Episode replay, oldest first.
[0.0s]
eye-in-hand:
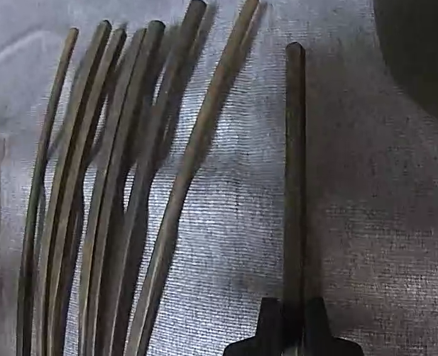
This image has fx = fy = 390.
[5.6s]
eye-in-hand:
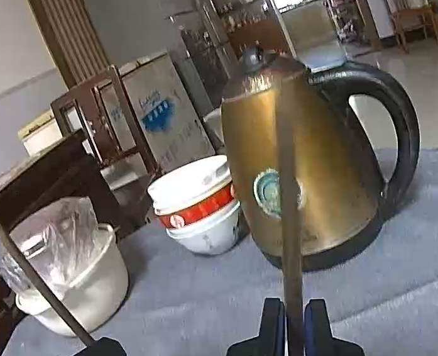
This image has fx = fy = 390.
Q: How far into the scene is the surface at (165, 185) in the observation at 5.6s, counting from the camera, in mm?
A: Around 491 mm
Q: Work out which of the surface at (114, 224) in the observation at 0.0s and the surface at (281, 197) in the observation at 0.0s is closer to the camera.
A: The surface at (281, 197) in the observation at 0.0s
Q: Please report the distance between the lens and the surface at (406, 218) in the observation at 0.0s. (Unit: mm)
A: Around 107 mm
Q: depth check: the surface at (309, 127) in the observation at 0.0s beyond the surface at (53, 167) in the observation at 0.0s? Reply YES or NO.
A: NO
